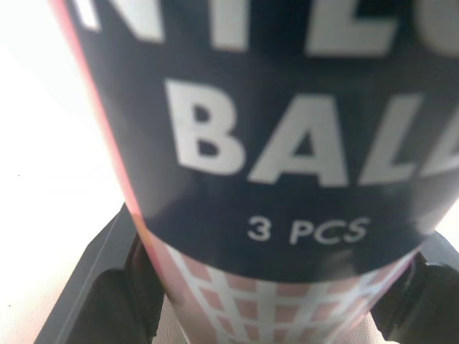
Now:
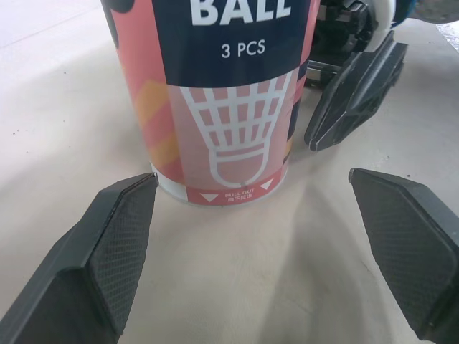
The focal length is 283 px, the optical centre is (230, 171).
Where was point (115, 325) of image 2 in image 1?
on the gripper
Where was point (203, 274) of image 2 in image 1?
out of view
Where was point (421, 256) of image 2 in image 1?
on the gripper
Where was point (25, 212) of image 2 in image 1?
out of view
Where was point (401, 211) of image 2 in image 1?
on the gripper
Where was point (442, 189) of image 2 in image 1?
out of view
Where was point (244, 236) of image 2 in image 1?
out of view
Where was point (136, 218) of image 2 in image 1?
on the gripper
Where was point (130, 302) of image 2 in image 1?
on the gripper
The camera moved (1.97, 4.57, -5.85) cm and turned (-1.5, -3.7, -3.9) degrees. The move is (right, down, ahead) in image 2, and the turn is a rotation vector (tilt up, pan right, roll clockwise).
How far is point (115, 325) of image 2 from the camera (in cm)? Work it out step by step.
In image 1: it moves with the camera, so can't triangulate
Depth ≈ 6.3 cm
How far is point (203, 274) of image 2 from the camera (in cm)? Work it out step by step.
In image 1: out of view, so can't triangulate
Depth ≈ 9.6 cm
